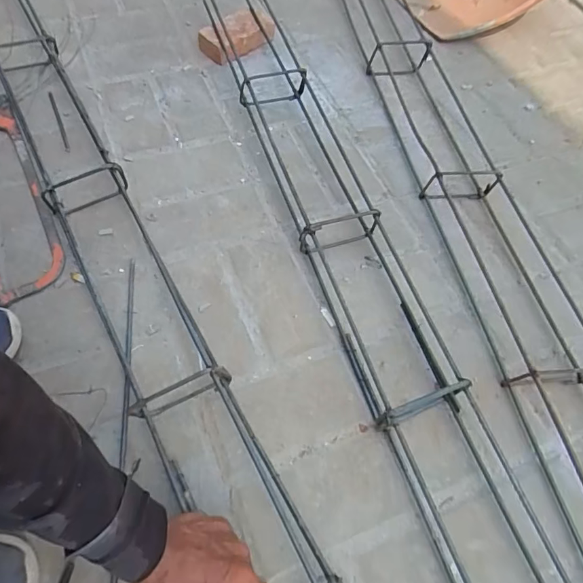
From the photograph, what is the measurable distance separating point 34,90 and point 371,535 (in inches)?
34.25

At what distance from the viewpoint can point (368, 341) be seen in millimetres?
663

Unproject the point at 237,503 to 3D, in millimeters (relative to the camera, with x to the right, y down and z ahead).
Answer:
(-67, 249, 546)

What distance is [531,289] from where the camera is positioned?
2.481 feet

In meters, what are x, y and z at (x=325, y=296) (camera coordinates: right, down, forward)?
(0.047, 0.005, 0.684)

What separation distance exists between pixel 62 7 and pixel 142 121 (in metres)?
0.441

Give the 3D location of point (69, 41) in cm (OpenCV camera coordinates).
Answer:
(-44.8, -50.7, 80.7)

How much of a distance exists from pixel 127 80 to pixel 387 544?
849mm

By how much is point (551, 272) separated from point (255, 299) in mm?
477

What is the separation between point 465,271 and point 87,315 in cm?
58.0

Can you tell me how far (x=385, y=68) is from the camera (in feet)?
3.051

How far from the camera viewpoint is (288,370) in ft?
2.045

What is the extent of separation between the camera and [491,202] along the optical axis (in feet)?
2.656

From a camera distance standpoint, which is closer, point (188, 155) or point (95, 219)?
point (95, 219)

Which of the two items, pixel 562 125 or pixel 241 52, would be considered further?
pixel 562 125

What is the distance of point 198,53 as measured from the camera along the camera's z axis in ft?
2.821

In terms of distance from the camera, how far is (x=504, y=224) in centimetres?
80.0

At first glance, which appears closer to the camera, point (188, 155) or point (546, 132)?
point (188, 155)

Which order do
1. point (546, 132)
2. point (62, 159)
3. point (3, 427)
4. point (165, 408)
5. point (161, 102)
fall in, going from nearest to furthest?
1. point (3, 427)
2. point (165, 408)
3. point (62, 159)
4. point (161, 102)
5. point (546, 132)

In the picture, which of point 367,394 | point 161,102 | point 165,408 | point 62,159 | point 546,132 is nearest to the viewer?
point 165,408

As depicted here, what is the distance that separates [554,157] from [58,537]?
991 mm

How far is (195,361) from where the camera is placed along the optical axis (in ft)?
1.985

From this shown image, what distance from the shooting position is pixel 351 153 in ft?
2.662
